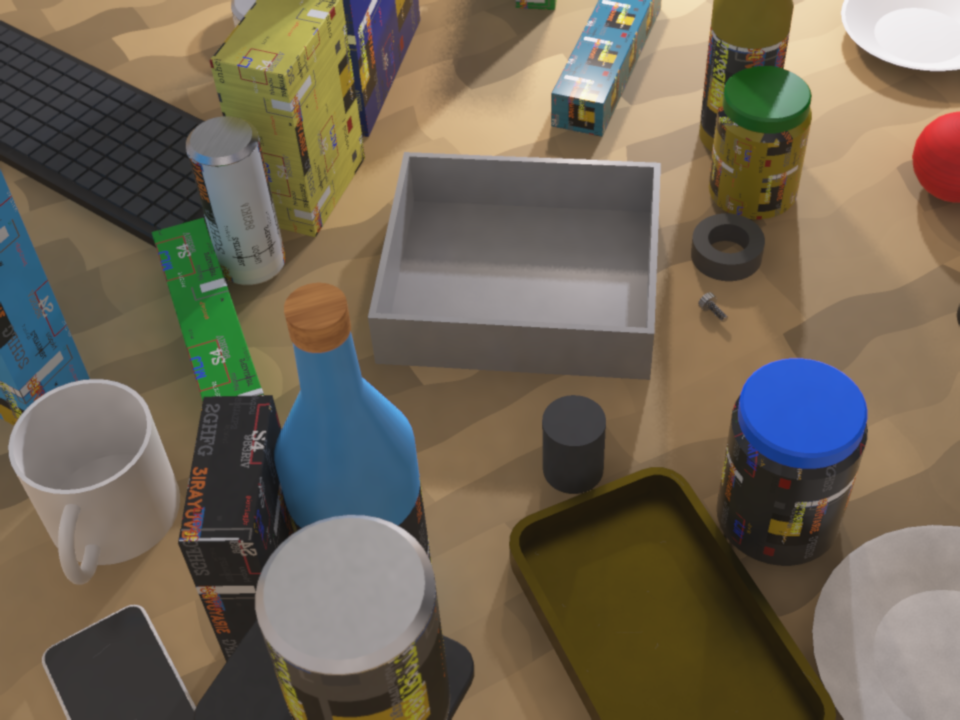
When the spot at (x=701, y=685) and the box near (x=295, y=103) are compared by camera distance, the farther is the box near (x=295, y=103).
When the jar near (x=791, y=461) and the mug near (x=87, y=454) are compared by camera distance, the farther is the mug.
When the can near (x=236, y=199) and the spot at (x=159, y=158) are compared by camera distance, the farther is the spot at (x=159, y=158).
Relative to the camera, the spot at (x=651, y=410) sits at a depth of 96.2 cm.
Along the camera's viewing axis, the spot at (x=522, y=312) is 102.3 cm out.
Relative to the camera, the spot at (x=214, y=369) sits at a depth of 95.3 cm.
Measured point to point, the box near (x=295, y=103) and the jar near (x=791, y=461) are 45.4 cm apart.
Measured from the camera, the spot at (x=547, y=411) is 89.5 cm away.
